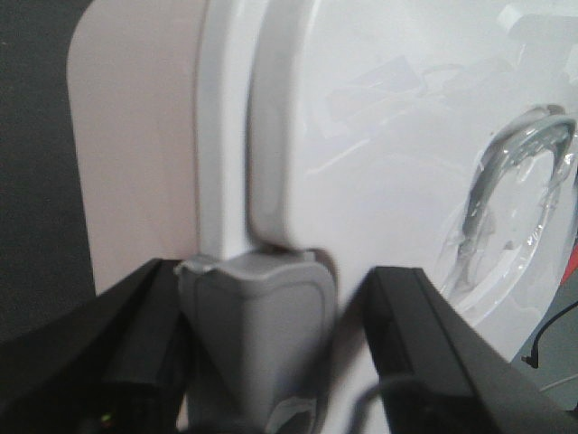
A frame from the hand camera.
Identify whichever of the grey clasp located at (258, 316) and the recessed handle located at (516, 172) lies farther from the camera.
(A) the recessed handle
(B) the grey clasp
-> A
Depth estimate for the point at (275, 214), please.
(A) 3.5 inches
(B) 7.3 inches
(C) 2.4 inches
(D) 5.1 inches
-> A
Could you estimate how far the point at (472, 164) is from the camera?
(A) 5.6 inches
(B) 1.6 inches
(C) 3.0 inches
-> A
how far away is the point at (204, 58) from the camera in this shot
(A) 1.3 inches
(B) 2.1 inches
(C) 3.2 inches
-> C
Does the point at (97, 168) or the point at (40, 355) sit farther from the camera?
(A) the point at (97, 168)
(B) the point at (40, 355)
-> A
